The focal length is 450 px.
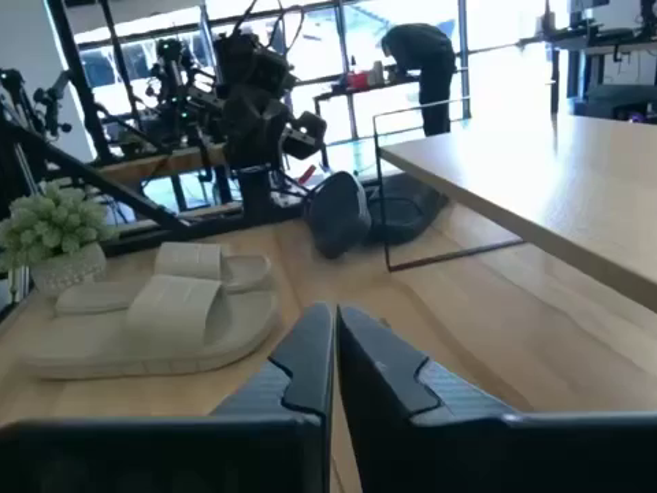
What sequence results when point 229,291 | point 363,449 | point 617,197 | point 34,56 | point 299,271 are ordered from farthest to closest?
1. point 34,56
2. point 299,271
3. point 229,291
4. point 617,197
5. point 363,449

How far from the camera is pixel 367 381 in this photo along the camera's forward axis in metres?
0.079

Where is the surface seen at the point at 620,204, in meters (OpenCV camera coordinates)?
(0.164, -0.023, 0.259)

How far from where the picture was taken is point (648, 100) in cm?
295.0

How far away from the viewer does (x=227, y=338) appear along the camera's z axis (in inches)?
16.13

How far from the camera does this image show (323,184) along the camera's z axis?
2.190 ft

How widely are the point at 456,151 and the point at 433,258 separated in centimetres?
16.5

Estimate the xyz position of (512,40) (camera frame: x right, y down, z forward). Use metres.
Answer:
(1.628, -1.827, 4.005)

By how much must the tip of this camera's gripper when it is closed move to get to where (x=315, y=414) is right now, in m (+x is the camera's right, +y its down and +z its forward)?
(-0.006, 0.004, -0.052)

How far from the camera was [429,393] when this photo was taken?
65 mm

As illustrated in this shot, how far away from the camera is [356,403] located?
0.087m

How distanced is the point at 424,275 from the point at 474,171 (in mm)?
178

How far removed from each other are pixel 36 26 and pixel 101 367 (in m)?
3.029

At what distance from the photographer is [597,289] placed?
43.3 centimetres

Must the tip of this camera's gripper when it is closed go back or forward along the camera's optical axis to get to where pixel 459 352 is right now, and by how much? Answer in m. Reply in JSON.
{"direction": "forward", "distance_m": 0.266}

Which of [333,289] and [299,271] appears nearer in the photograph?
[333,289]

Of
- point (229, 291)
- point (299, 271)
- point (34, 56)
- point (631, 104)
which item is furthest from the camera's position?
point (631, 104)

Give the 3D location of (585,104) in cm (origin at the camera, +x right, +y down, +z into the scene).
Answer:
(193.7, -107.1, 344.8)

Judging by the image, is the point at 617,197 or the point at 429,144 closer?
the point at 617,197

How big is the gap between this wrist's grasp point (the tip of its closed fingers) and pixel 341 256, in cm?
47.9

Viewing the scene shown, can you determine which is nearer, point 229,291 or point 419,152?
point 419,152

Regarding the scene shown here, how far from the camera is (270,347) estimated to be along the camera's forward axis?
0.420 meters

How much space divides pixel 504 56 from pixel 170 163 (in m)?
3.553

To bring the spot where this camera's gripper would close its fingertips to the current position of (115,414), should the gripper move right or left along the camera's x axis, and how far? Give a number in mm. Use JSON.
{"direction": "left", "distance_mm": 181}

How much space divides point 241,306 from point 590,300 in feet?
1.089

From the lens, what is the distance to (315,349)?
7.7 cm

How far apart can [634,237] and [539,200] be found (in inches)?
2.71
